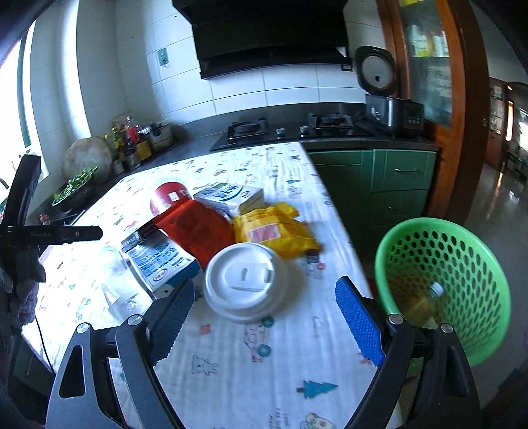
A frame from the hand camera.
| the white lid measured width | 9.0 cm |
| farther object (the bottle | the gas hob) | The gas hob |
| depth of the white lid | 19.8 cm |
